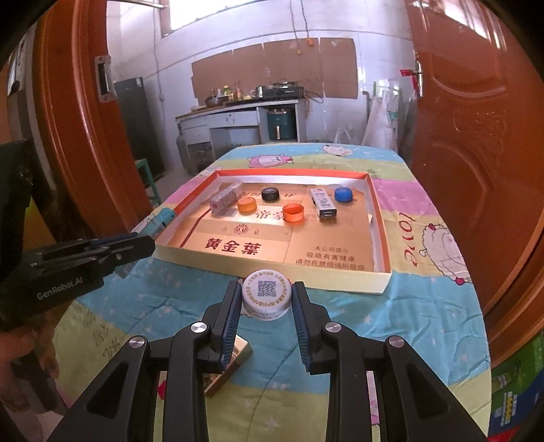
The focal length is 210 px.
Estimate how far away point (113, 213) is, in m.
0.305
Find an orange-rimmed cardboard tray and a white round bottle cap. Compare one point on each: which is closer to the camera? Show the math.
Orange-rimmed cardboard tray: at (342, 254), depth ≈ 23.0 cm
White round bottle cap: at (265, 290), depth ≈ 11.7 cm
Comparison: 11.7 < 23.0
Closer: white round bottle cap
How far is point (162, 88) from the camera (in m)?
2.009
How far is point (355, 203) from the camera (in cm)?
30.5
